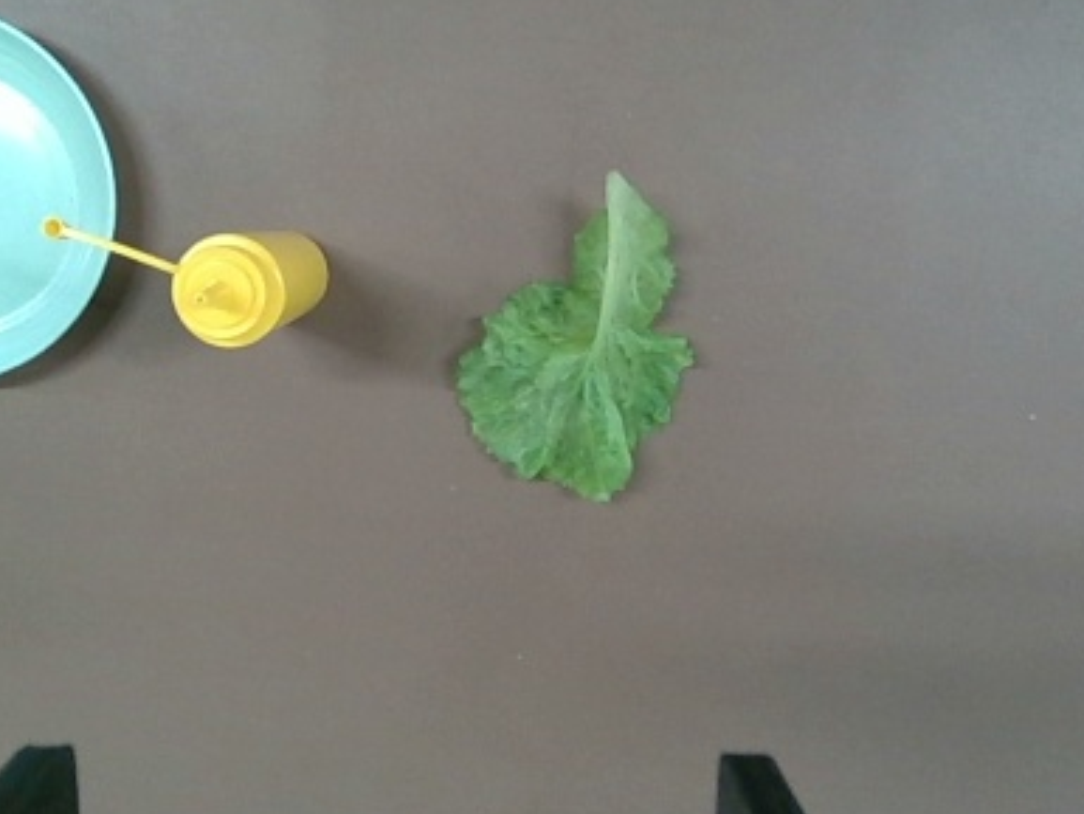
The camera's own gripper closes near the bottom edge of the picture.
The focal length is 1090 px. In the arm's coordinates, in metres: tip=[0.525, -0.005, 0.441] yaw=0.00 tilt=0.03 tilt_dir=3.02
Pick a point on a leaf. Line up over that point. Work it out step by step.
Leaf: at (570, 376)
Going straight down, the gripper lands at: (478, 401)
Error right in the picture ≈ 0.050 m
Error up in the picture ≈ 0.014 m
Picture right, in the arm's axes = (cos(yaw), sin(yaw)) = (cos(0.00), sin(0.00)) = (1.000, 0.000)
Picture up, in the arm's axes = (-sin(yaw), cos(yaw)) = (0.000, 1.000)
Move = error right · picture right + error up · picture up = 0.050 · (1.000, 0.000) + 0.014 · (0.000, 1.000) = (0.050, 0.014) m
Target = tip + move = (0.525, -0.005) + (0.050, 0.014) = (0.575, 0.009) m
Length of the move = √(0.050² + 0.014²) = 0.052 m
Lined up before the move (within 0.02 m)? 0.052 ≥ 0.02, so no
